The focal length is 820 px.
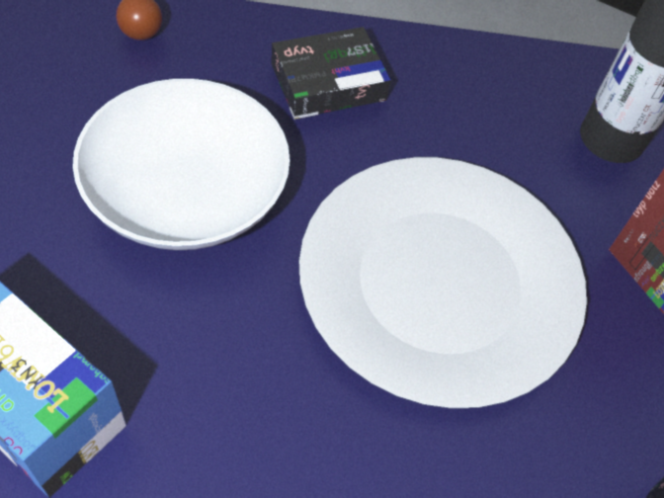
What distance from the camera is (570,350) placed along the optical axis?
60.2 centimetres

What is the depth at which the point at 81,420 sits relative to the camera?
0.50 metres

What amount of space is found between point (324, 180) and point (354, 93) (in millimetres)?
88

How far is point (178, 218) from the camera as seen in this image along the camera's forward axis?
650 mm

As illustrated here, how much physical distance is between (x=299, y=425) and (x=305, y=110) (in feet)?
0.93

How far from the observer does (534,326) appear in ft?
2.03

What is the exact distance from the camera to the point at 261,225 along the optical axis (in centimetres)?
65.8

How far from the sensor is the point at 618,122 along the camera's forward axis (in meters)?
0.69

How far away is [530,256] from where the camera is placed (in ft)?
2.15

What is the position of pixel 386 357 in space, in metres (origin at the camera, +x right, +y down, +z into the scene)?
(0.039, 0.078, 0.593)

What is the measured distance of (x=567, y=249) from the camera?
25.64 inches

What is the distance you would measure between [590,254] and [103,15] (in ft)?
1.60

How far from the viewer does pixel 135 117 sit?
67.5 centimetres

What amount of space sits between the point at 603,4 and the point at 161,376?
1.64 m

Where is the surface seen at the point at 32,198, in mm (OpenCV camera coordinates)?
(-236, -40, 653)

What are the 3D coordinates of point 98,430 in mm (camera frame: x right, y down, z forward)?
(-148, 115, 527)
